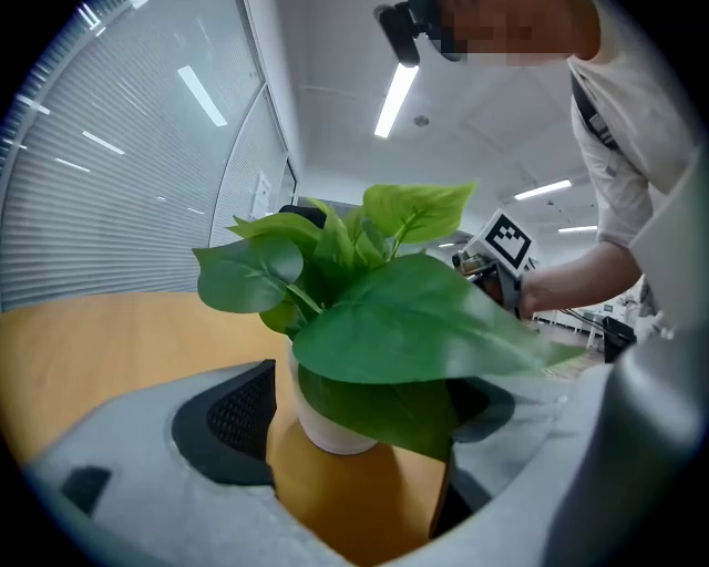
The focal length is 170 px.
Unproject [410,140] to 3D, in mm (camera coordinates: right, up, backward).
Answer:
(1117, 2820, -2682)

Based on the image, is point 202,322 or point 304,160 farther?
point 304,160

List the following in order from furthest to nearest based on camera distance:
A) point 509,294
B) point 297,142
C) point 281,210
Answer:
1. point 297,142
2. point 281,210
3. point 509,294

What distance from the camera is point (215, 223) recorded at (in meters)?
0.92

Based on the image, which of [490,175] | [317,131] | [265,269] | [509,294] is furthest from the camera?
[490,175]

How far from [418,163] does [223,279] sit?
415.5cm

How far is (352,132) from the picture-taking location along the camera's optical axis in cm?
261.6

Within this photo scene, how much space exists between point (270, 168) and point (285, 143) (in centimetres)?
50.3

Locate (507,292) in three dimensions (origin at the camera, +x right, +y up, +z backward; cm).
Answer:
(16.5, -1.3, -14.3)

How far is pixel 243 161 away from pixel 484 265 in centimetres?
166.1

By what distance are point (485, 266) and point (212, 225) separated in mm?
1362

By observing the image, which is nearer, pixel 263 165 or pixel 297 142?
pixel 263 165

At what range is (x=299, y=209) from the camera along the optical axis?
94.6cm

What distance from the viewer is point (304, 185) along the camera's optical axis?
2.94m

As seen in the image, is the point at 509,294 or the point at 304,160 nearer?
the point at 509,294

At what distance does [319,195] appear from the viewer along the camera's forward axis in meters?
3.00

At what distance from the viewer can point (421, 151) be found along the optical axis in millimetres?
2897

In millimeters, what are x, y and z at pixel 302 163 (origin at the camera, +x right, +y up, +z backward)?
(-962, 2190, -2679)

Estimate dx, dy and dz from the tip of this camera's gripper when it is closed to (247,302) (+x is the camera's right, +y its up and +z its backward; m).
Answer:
(-0.072, 0.040, 0.020)

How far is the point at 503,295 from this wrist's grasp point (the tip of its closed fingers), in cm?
15.8

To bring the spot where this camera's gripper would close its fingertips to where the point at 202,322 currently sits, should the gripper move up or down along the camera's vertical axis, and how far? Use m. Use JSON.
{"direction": "down", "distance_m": 0.034}

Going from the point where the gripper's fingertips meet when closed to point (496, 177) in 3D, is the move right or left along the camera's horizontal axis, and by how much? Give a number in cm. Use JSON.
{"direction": "right", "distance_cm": 347.9}

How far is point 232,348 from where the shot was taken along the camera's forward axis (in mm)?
221

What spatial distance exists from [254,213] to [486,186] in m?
4.97

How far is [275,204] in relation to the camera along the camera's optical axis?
194.8 centimetres

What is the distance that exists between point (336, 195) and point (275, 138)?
1683 millimetres

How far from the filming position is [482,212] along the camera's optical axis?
135.81 inches
